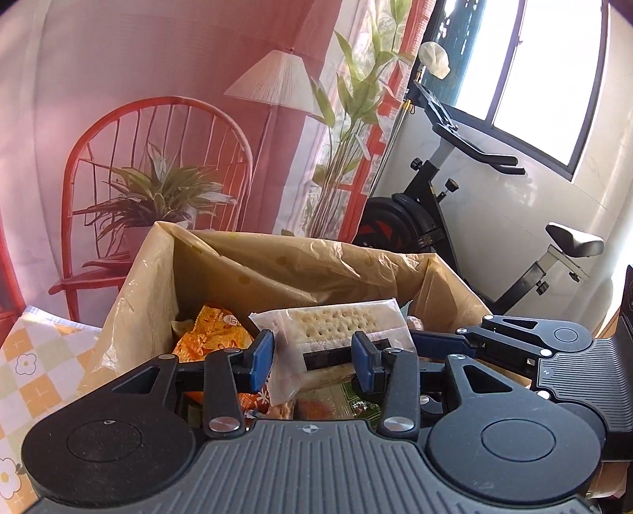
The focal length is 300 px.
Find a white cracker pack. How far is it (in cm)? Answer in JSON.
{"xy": [313, 338], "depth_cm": 15.0}
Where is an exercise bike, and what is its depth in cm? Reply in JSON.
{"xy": [405, 222], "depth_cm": 115.2}
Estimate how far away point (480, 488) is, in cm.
3.7
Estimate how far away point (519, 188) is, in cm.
100.2
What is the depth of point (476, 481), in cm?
3.9
